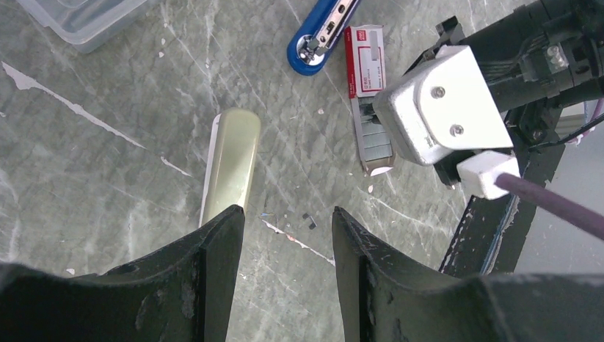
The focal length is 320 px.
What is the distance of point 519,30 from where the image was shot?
0.18 meters

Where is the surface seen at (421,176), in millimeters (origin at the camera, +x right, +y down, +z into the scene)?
(135, 6, 358)

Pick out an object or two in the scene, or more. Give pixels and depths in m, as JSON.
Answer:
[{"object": "staples", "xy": [376, 135], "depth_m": 0.325}, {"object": "stapler", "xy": [320, 32], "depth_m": 0.282}]

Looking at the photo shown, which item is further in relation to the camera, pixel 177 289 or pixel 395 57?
pixel 395 57

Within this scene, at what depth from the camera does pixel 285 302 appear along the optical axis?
0.29 meters

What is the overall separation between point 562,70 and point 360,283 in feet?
0.59

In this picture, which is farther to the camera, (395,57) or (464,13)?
(464,13)

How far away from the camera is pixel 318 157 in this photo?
30.5 centimetres

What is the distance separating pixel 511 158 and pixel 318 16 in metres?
0.21

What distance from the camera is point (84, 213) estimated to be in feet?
0.74

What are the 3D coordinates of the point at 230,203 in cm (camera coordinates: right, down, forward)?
(-5.1, 2.3, 22.4)

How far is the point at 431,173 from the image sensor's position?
1.194 feet

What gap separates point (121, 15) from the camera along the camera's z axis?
0.674ft

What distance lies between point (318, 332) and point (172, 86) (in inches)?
10.20

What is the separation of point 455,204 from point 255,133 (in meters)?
0.28

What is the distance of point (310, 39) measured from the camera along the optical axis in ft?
0.92

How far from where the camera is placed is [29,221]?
0.699ft

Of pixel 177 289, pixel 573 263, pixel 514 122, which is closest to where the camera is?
pixel 177 289
